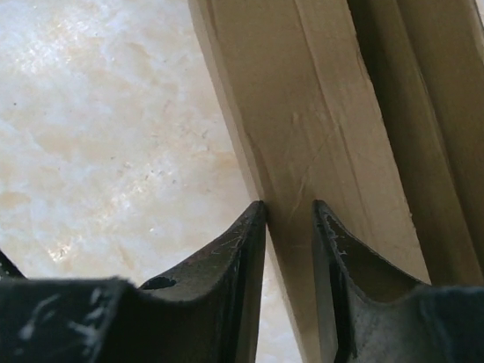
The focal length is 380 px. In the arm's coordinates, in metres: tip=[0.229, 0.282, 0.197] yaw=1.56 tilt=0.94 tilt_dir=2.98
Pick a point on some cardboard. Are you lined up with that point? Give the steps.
Cardboard: pixel (271, 13)
Where the gripper would land if lowered vertically: (288, 207)
Gap right in the image: about -0.008 m
Gap up in the image: about 0.077 m
Image right, in the arm's axes = (cos(yaw), sin(yaw)) = (cos(1.56), sin(1.56)) = (0.011, 1.000)
Image up, in the arm's axes = (-sin(yaw), cos(yaw)) = (-1.000, 0.011)
Move = gap right * image right + gap up * image up = -0.008 * (0.011, 1.000) + 0.077 * (-1.000, 0.011) = (-0.077, -0.007) m
Goal = tip + move = (0.229, 0.282) + (-0.077, -0.007) = (0.152, 0.275) m
Distance to move = sqrt((-0.077)^2 + (-0.007)^2) = 0.077 m
Lined up (within 0.02 m)? 0.077 >= 0.02, so no
